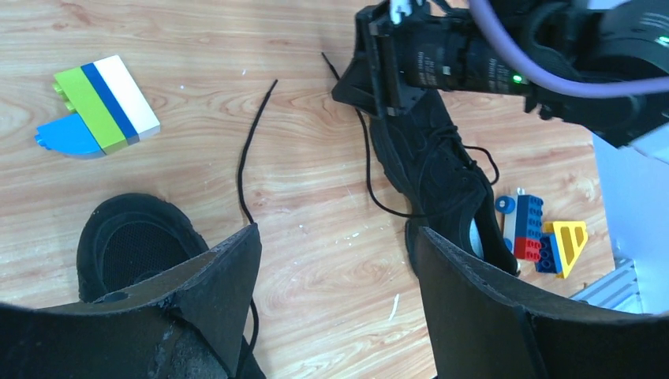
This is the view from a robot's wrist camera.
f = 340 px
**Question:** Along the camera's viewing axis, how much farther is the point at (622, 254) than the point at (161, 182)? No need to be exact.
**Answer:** I'd say 42 centimetres.

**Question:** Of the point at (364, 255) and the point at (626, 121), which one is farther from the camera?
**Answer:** Looks like the point at (364, 255).

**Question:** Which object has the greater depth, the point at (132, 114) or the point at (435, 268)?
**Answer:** The farther one is the point at (132, 114).

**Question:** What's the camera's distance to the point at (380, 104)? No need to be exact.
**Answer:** About 33 centimetres.

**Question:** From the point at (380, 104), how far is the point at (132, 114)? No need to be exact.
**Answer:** Just about 22 centimetres.

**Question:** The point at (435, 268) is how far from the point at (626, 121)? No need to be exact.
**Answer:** roughly 18 centimetres

